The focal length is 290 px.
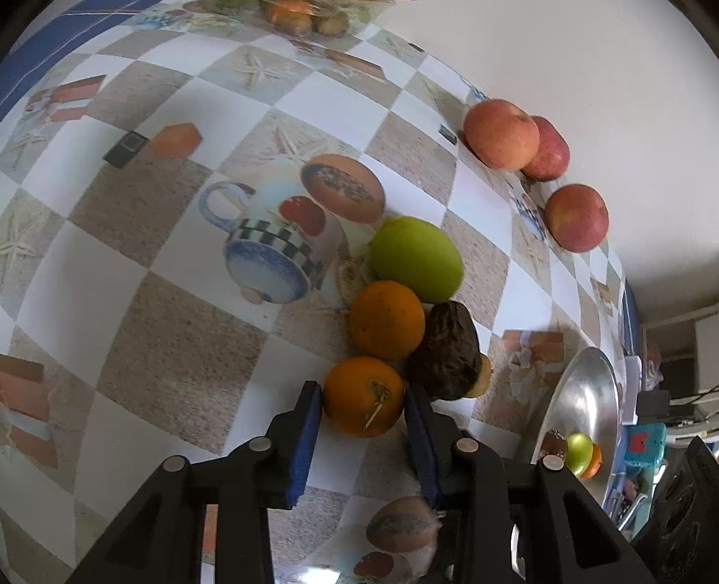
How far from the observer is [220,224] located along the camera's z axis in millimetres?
125

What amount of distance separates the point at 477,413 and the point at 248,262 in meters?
0.16

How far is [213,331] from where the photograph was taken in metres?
0.11

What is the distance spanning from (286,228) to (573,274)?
29.6cm

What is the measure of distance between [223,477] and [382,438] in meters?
0.09

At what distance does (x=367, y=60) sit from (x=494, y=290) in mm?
234

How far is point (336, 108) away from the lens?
16.9 centimetres

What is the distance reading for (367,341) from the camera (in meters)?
0.12

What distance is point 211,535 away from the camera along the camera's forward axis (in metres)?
0.08

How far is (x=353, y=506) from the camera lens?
0.12 m

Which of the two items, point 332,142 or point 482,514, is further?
point 332,142

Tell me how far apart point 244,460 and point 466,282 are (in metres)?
0.16

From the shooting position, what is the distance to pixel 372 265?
0.459ft

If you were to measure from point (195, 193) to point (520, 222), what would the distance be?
0.24 m

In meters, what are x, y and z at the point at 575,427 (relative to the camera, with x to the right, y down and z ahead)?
(0.220, 0.133, 0.213)

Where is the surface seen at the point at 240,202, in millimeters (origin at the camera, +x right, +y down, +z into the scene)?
(-58, -45, 132)

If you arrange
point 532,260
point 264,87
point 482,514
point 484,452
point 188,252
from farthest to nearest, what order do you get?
point 532,260 > point 264,87 > point 188,252 > point 484,452 > point 482,514

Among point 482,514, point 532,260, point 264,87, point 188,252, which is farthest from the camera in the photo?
point 532,260

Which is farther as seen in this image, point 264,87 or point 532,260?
point 532,260

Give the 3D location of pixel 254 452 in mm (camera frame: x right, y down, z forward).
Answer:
(-29, 44, 69)

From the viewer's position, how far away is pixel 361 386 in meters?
0.11

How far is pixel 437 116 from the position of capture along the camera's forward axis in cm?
22.3

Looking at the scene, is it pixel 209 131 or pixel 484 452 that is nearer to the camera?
pixel 484 452
